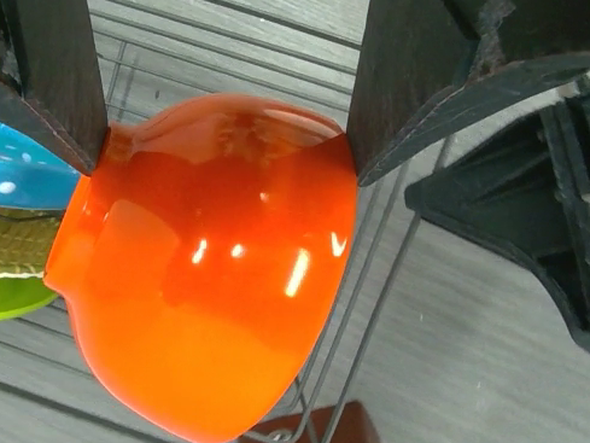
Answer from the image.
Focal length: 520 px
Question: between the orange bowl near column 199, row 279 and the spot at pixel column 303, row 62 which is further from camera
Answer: spot at pixel column 303, row 62

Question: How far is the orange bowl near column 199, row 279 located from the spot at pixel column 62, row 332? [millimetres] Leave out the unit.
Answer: 339

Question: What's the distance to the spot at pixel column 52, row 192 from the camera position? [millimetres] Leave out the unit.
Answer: 229

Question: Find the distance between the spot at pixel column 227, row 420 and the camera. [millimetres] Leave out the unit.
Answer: 128

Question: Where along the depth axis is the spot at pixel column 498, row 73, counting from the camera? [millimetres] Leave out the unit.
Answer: 77

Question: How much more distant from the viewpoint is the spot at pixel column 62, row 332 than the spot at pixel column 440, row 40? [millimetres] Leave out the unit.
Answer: 313

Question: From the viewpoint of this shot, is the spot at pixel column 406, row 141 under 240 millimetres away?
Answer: Yes

